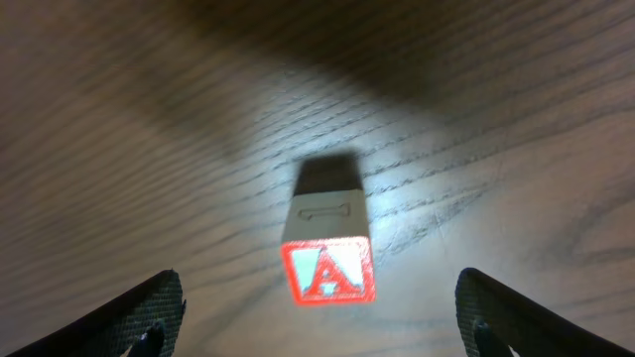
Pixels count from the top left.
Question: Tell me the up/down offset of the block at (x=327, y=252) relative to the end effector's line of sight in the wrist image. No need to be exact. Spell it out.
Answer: Up: five millimetres

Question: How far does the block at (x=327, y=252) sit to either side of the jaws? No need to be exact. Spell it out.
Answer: Right: four millimetres

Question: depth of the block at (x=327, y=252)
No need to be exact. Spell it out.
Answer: One hundred six millimetres

